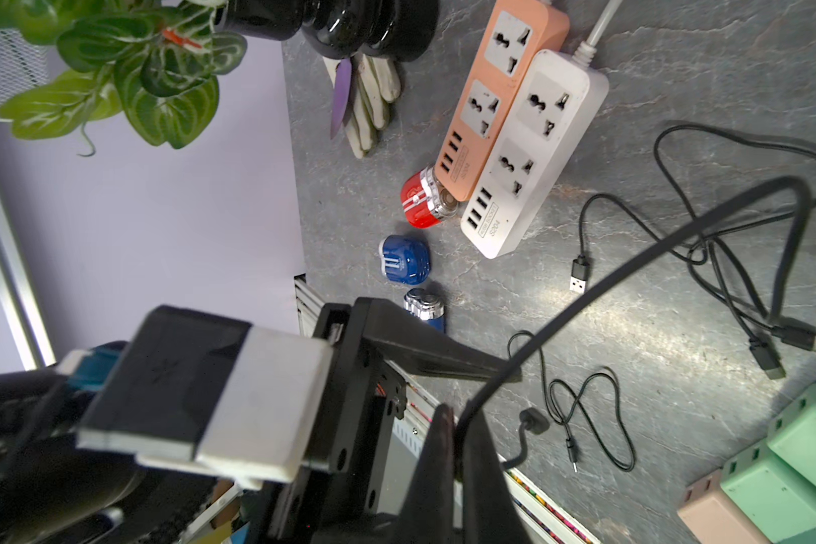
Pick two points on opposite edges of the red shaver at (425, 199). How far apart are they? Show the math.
Actual size ≈ 5.5 cm
Opposite edges: (409, 178), (441, 220)
Size in pixels = √((441 - 409)² + (220 - 178)²) = 53 px
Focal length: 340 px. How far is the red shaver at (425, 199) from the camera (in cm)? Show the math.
Distance = focal length × actual size / size in pixels = 340 × 5.5 / 53 = 35.3 cm
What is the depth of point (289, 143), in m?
0.690
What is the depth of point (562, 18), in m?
0.239
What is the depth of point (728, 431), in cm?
22.6
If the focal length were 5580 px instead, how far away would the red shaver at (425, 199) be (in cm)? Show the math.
Distance = focal length × actual size / size in pixels = 5580 × 5.5 / 53 = 579.1 cm
